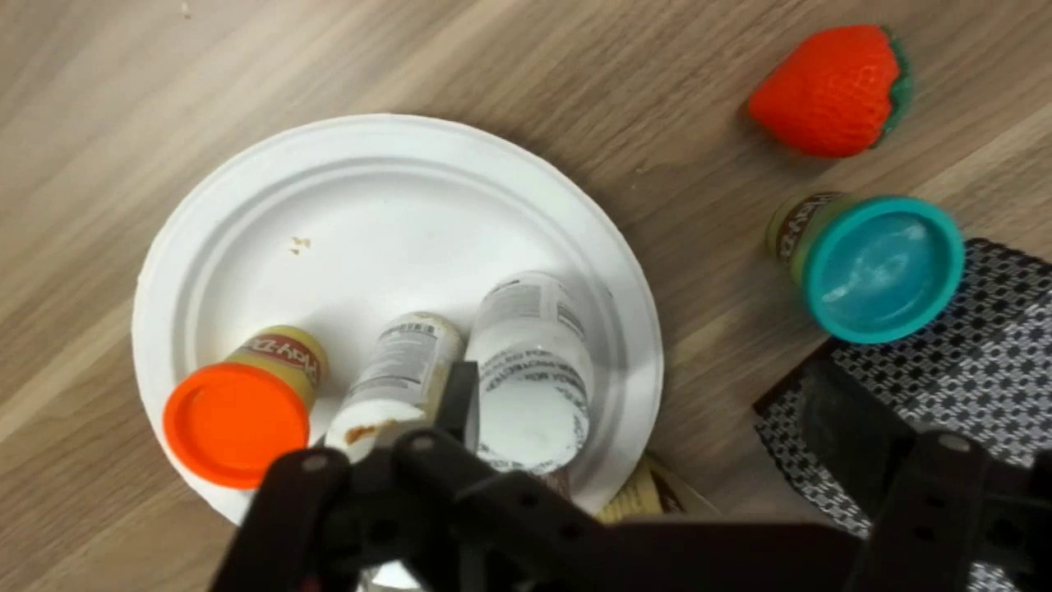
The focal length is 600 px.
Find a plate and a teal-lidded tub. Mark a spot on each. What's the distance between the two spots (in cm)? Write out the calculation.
Plate: at (394, 223), depth ≈ 24.8 cm
Teal-lidded tub: at (872, 267), depth ≈ 20.5 cm
Difference in the image plane ≈ 17.3 cm
Depth difference = 24.8 - 20.5 = 4.3 cm
Distance = sqrt(difference in the image plane^2 + depth difference^2) = sqrt(17.3^2 + 4.3^2) = 17.8 cm
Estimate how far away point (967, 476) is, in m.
0.104
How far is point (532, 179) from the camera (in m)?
0.226
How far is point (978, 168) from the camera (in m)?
0.243
